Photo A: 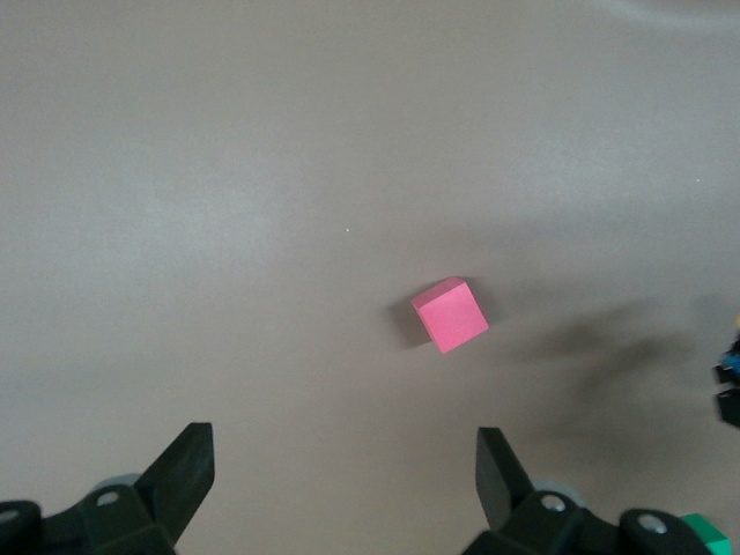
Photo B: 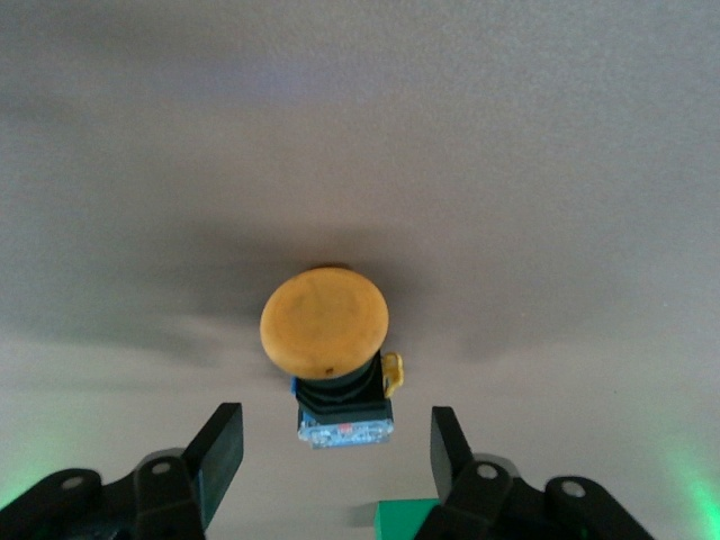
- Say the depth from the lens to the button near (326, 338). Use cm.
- 12.2 cm
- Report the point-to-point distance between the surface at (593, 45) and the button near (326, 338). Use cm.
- 9.6 cm
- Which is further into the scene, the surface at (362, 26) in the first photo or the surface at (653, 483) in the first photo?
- the surface at (653, 483) in the first photo
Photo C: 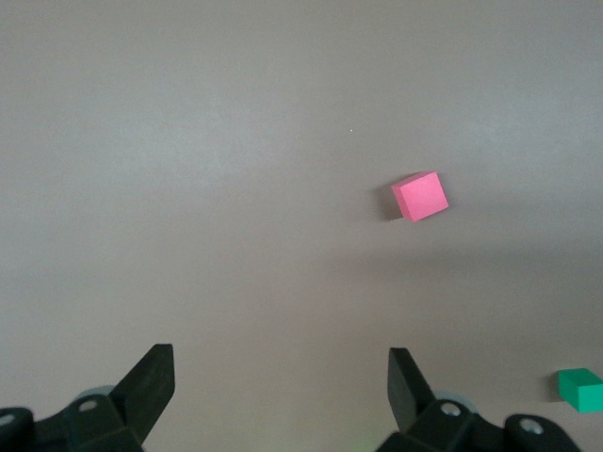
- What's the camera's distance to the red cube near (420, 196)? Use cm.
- 55.7 cm
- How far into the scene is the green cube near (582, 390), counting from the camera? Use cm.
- 61.3 cm
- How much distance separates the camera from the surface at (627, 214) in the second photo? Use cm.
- 13.3 cm
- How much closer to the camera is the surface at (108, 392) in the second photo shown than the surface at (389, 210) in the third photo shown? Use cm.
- 43.2 cm
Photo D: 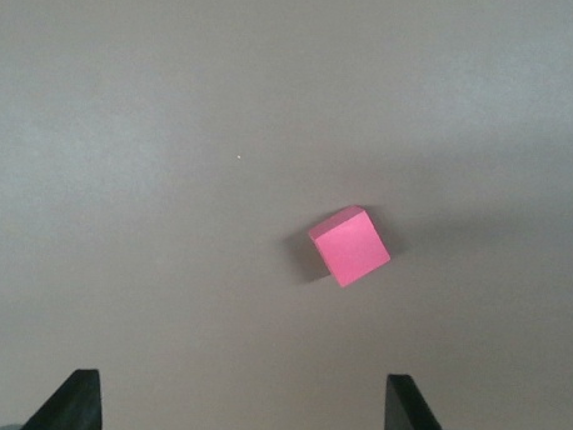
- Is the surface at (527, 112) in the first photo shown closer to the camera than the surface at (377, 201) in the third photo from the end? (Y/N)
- N
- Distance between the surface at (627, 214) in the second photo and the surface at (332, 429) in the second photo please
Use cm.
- 12.1 cm
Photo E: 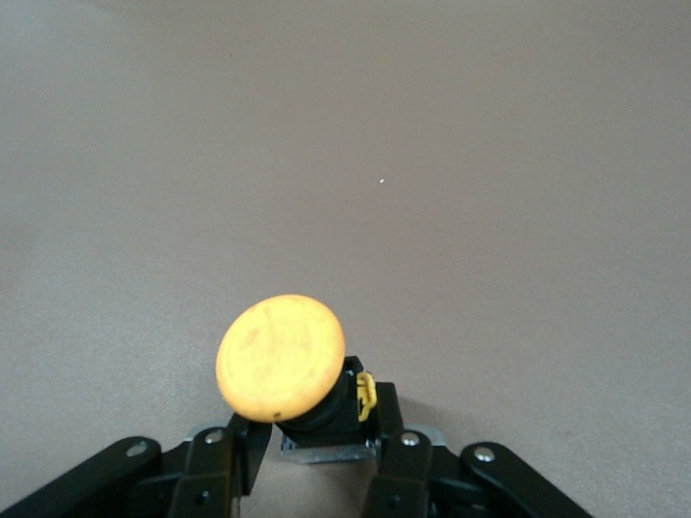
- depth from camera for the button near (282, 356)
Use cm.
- 10.6 cm
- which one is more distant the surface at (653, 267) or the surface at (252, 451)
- the surface at (653, 267)
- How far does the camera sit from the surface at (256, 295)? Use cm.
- 21.3 cm
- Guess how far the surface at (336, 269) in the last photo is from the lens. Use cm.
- 21.4 cm
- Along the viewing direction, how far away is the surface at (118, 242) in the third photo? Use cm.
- 64.2 cm
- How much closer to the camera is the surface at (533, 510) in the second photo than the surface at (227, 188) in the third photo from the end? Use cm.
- 51.9 cm
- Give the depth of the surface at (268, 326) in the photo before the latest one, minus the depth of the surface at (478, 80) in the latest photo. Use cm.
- 29.5 cm
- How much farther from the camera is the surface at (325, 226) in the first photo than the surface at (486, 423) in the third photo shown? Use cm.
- 42.2 cm
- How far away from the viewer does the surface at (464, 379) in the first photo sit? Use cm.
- 56.2 cm
